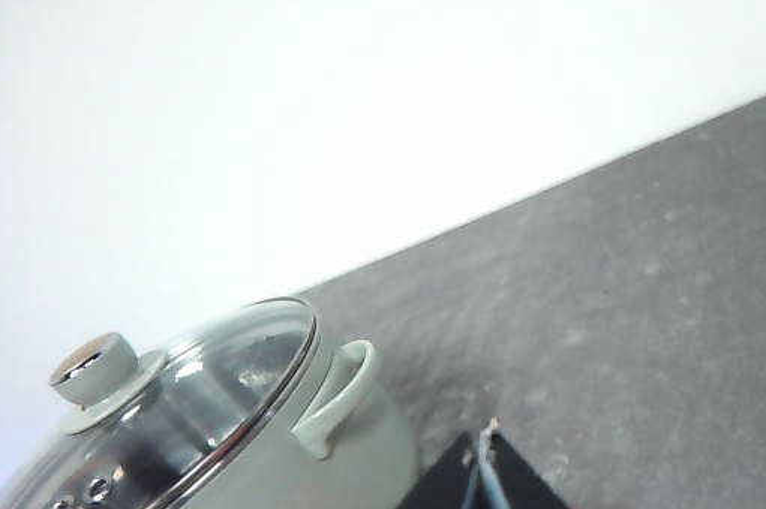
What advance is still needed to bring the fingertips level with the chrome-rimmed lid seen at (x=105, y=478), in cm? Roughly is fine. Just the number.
28
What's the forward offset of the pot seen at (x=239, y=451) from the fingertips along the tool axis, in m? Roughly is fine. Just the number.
0.17
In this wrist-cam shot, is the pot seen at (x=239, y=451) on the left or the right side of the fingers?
left
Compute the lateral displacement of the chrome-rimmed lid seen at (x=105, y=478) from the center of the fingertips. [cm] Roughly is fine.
left: 26
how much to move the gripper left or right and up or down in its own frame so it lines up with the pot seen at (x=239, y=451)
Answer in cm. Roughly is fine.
left: 12, down: 11
